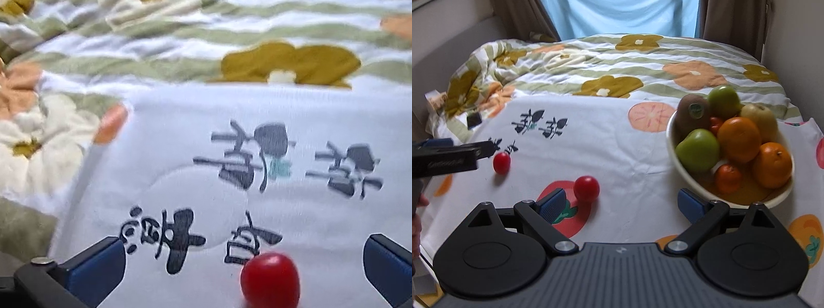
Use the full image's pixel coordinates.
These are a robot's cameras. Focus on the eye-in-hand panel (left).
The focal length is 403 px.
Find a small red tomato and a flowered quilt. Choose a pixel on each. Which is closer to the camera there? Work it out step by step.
Small red tomato: pixel (270, 285), depth ≈ 19.1 cm
Flowered quilt: pixel (252, 19), depth ≈ 88.1 cm
Depths: 19.1 < 88.1
Closer to the camera: small red tomato
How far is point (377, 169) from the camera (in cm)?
27.4
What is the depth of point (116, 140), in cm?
30.1
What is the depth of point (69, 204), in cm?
24.3
